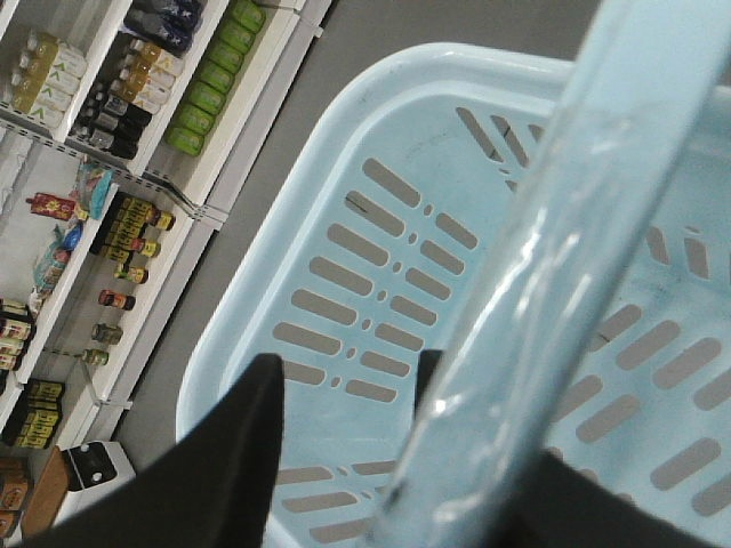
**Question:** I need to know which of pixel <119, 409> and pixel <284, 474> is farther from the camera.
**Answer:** Pixel <119, 409>

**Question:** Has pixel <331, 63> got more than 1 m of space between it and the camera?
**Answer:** Yes

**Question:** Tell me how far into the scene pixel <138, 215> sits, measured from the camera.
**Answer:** 2.48 m

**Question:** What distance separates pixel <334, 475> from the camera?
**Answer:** 0.27 m

